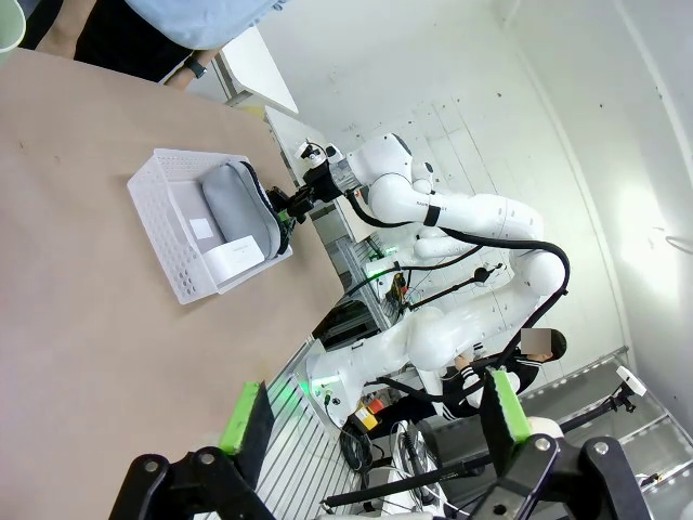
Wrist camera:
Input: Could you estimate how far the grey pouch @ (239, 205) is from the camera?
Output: about 662 mm
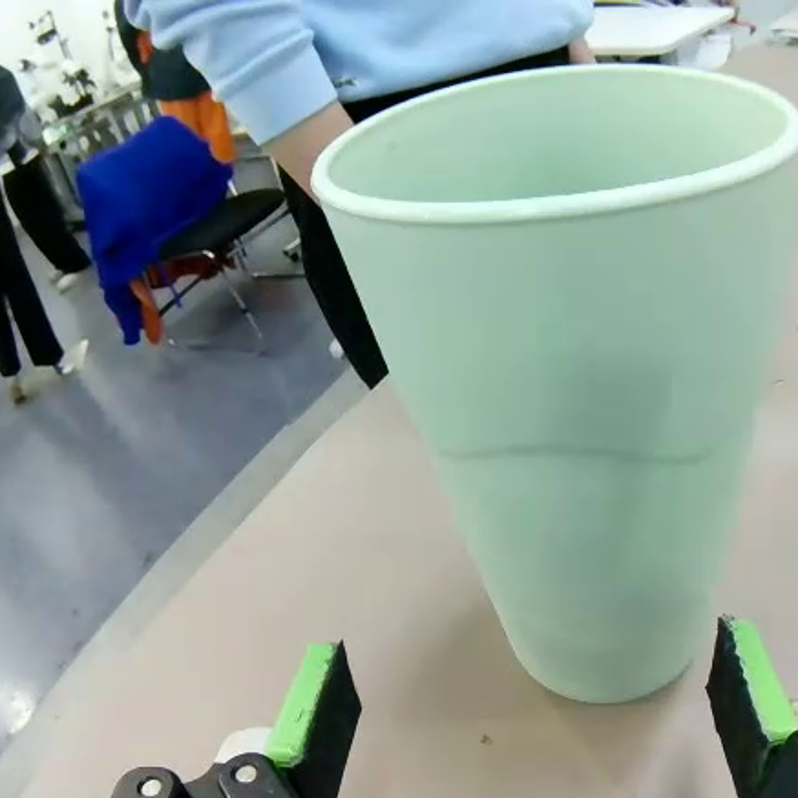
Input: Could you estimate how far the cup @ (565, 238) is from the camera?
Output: about 80 mm
